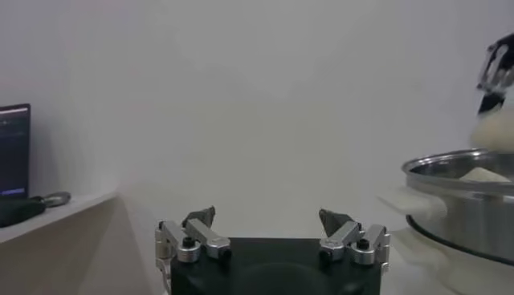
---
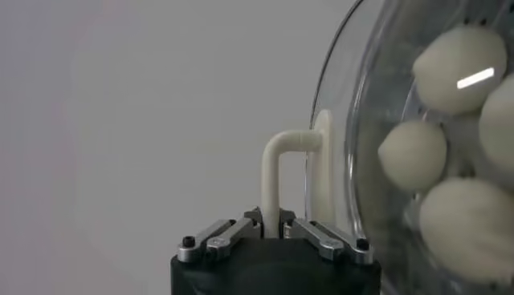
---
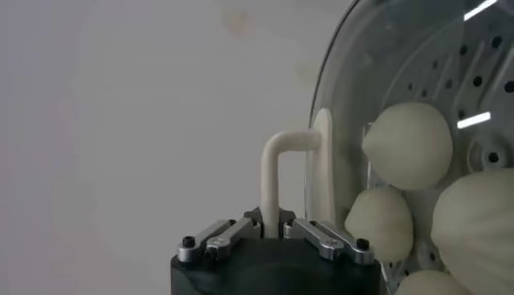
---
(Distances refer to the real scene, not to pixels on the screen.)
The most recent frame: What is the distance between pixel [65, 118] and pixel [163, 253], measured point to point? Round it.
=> Roughly 36 cm in a straight line.
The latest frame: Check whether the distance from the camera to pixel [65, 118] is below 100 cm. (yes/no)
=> yes
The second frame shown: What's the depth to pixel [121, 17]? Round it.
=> About 62 cm from the camera.
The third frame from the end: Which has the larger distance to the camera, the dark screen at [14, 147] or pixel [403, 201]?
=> It would be the dark screen at [14, 147].
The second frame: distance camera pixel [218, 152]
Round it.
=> Depth: 54 cm.
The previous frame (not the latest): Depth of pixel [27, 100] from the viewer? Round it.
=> 56 cm or so.
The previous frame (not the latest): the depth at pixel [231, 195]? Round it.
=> That's 52 cm.
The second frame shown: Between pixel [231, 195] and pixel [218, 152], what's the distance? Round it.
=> Roughly 9 cm.
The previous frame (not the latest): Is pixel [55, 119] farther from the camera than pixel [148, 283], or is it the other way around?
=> Pixel [55, 119] is further.
